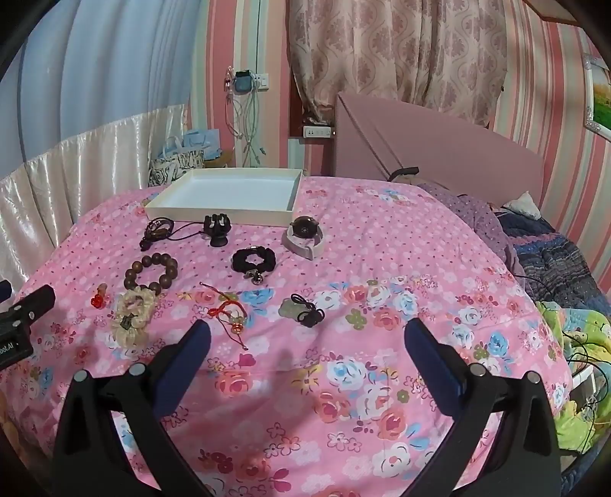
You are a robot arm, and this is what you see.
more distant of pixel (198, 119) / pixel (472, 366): pixel (198, 119)
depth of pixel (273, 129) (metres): 1.11
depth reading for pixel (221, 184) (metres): 0.59
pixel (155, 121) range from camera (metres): 0.70
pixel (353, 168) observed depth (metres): 1.13
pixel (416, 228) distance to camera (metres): 0.44
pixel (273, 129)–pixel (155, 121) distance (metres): 0.61
